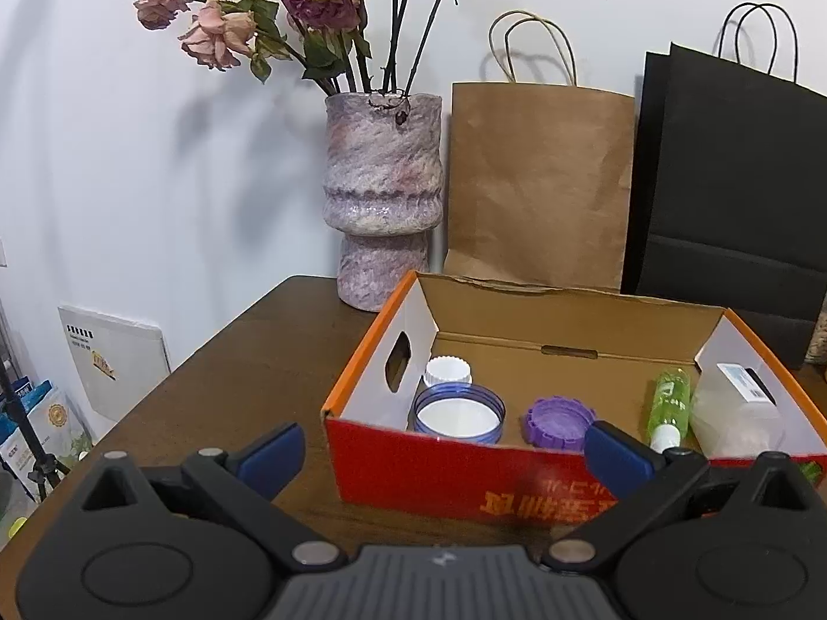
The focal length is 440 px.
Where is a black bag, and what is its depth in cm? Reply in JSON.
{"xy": [743, 188], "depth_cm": 35.8}
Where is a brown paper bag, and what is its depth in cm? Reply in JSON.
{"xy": [536, 188], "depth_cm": 44.5}
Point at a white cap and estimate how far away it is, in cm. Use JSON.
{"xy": [448, 370], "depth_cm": 36.0}
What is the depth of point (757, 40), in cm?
36.2
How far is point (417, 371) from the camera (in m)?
0.360
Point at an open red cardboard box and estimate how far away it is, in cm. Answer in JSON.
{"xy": [448, 471], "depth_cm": 21.7}
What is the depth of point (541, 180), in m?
0.440
